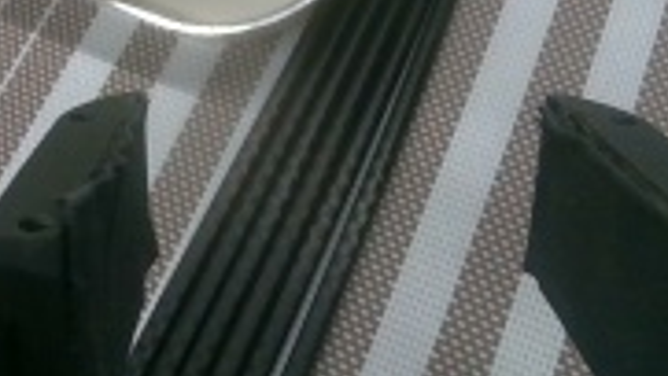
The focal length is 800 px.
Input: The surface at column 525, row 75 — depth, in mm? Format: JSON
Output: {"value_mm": 184}
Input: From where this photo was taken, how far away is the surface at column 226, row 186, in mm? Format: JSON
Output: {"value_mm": 174}
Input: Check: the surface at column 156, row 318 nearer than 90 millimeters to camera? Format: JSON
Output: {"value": false}
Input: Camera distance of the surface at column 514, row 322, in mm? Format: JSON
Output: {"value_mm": 167}
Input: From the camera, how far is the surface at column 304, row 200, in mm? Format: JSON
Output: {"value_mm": 172}
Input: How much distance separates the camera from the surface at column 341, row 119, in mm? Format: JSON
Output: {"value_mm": 178}
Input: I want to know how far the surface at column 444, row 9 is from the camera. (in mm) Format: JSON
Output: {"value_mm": 186}
